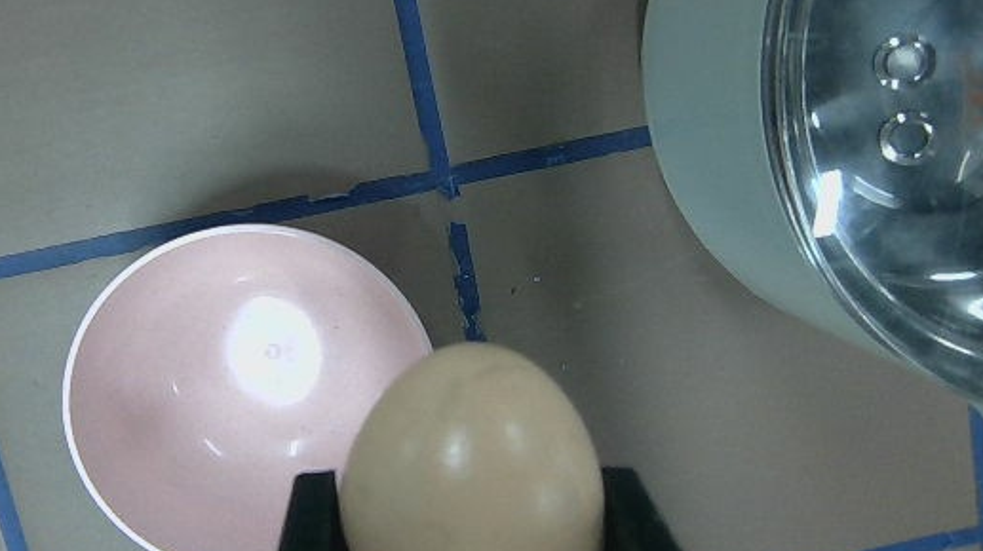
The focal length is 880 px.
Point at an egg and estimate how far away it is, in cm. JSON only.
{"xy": [472, 500], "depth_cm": 13.4}
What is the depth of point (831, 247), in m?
0.277
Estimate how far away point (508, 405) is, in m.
0.144
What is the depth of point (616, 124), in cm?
40.0
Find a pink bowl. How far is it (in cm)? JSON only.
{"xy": [231, 363], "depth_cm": 40.3}
